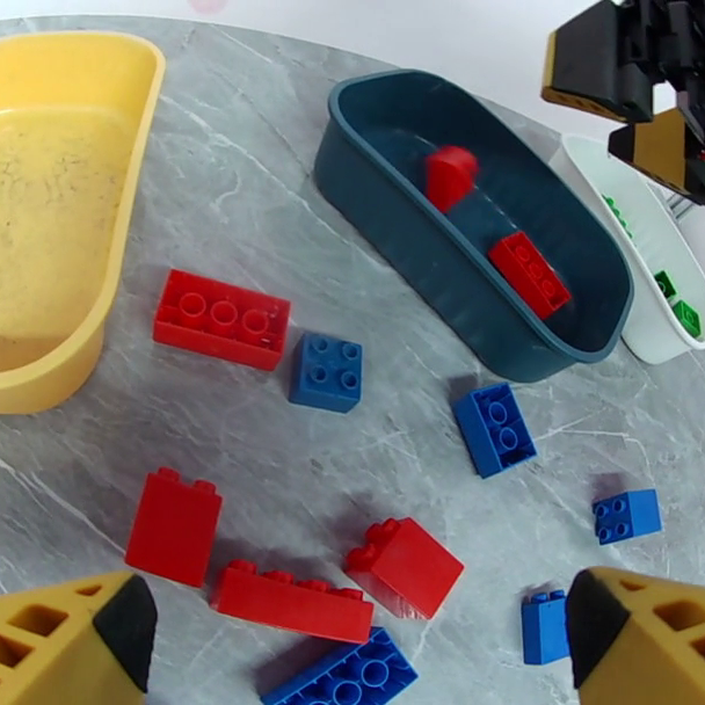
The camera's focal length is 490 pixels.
Considering the chunky red block at (404, 568) and the square blue brick at (326, 380), the object closer to the gripper's fingertips is the chunky red block.
Horizontally, the gripper falls on this side of the yellow container at (30, 130) in the photo: right
The yellow container at (30, 130) is the target; the vertical direction the chunky red block at (404, 568) needs to travel in the image is up.
